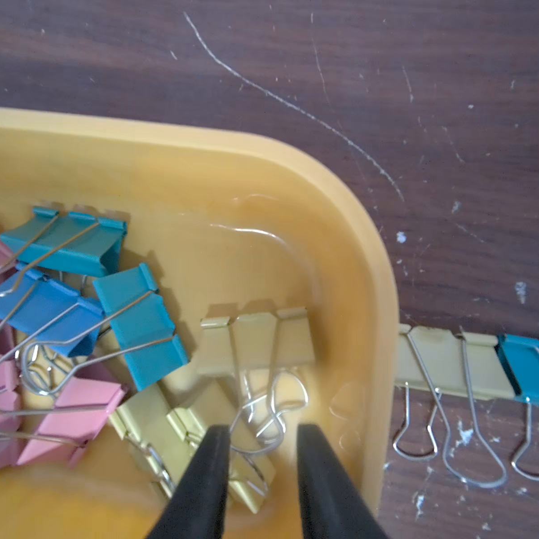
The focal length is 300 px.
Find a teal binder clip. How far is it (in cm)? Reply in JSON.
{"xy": [84, 236], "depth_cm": 15.2}
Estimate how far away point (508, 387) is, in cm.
12.7
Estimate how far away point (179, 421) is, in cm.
14.8
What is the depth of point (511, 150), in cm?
14.4
